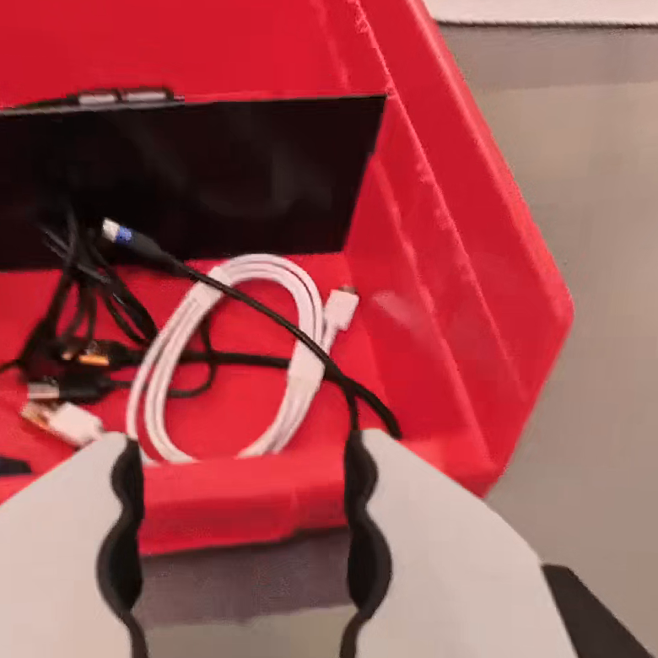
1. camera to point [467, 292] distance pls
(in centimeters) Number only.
22.2
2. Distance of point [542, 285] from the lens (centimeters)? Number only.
18.6
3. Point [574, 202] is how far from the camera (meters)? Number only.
0.385
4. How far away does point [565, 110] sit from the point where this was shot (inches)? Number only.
17.4
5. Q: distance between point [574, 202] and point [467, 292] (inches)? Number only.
7.4
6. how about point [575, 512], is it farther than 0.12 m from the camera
Yes.
